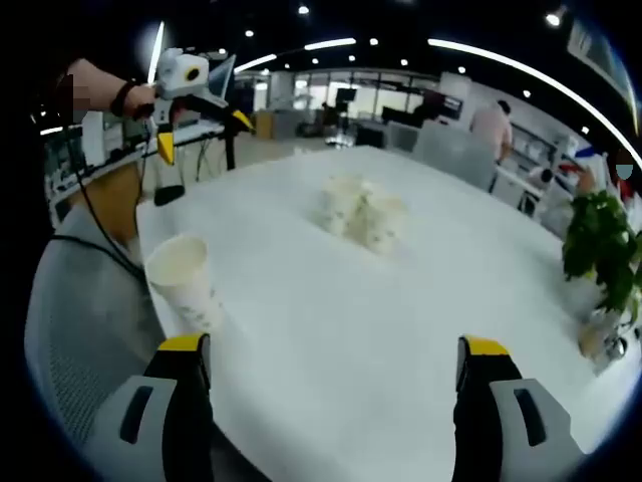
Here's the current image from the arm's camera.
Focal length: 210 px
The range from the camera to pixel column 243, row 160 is 3140 millimeters.
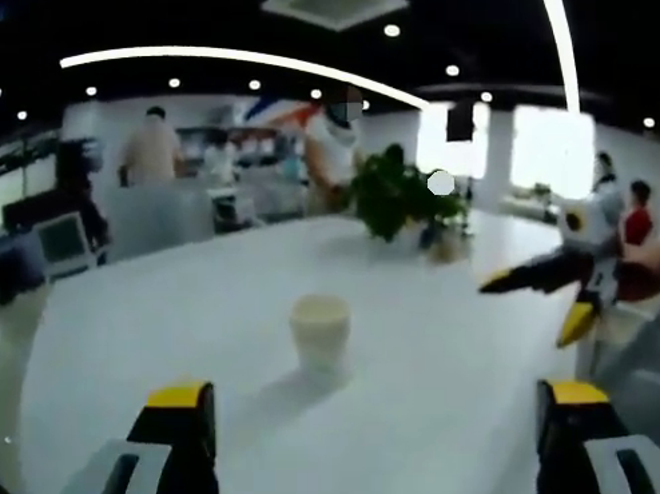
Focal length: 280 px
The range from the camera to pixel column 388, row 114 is 5767 millimeters.
